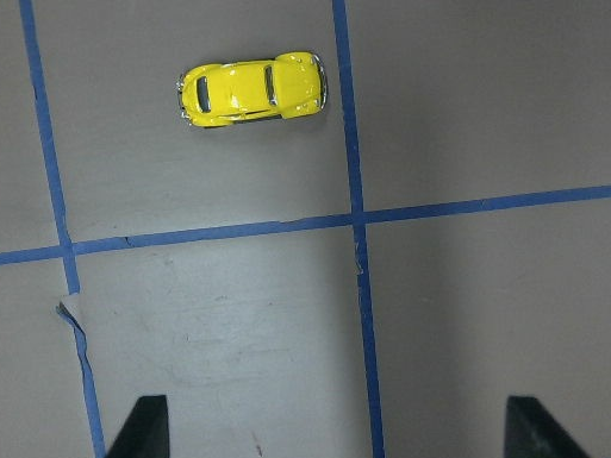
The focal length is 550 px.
the surface at 163,336 depth from viewpoint - 46.8 centimetres
the surface at 341,151 camera distance - 44.2 centimetres
the surface at 148,270 camera distance - 45.8 centimetres
the surface at 222,369 depth from viewpoint - 47.4 centimetres
dist the surface at 148,270 to the surface at 49,416 - 16.1 centimetres
the surface at 194,344 camera distance - 47.0 centimetres
